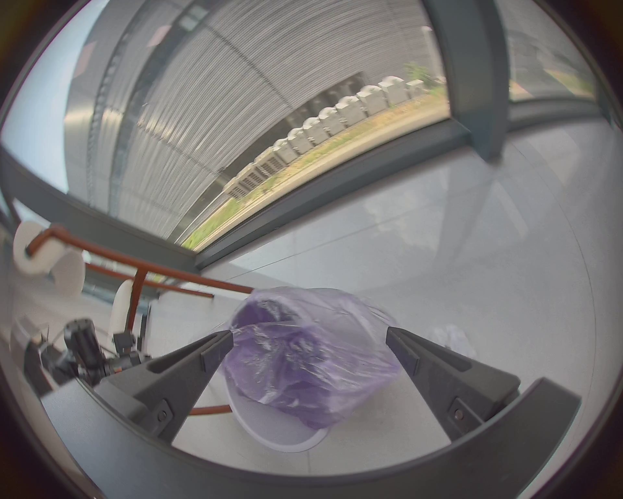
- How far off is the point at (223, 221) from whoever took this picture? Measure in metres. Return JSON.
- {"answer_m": 0.753}
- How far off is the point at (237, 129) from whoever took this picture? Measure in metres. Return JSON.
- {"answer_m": 0.388}
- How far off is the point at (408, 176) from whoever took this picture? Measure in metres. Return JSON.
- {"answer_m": 0.418}
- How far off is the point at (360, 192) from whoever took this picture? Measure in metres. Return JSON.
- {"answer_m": 0.494}
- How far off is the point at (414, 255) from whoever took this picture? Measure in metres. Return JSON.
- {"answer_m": 0.353}
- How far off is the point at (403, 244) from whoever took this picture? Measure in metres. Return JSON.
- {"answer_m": 0.376}
